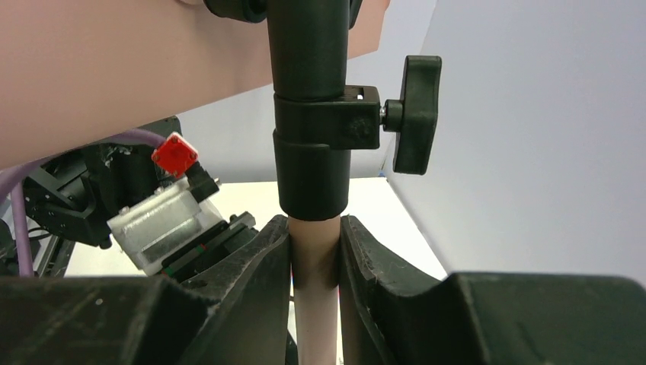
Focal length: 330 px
[INFO] deeper of pixel column 107, row 245 and pixel column 514, row 14: pixel column 514, row 14
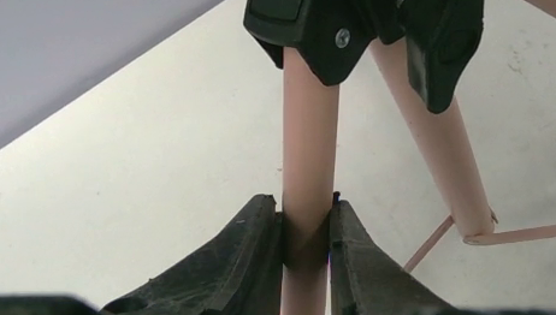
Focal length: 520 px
[INFO] deeper of pixel column 279, row 275 and pixel column 229, row 61: pixel column 229, row 61
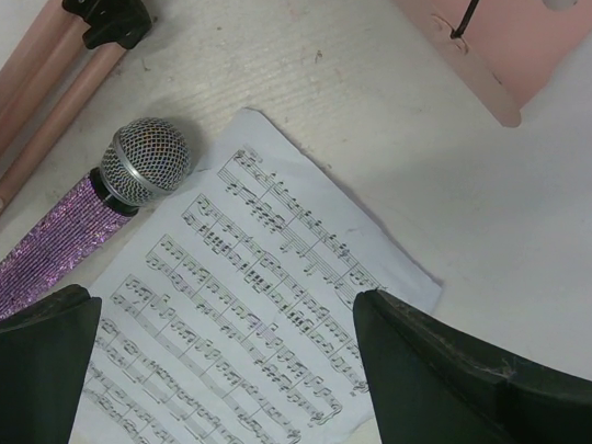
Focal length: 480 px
[INFO] deeper of pixel column 9, row 112 and pixel column 109, row 380: pixel column 109, row 380
